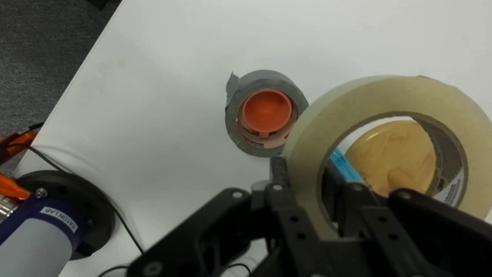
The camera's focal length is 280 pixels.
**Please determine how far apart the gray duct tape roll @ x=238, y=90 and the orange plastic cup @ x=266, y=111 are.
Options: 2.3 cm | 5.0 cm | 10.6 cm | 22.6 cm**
5.0 cm

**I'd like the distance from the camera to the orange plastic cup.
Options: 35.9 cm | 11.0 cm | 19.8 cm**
35.9 cm

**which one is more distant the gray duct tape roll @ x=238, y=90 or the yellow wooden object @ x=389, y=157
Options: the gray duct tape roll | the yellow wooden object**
the yellow wooden object

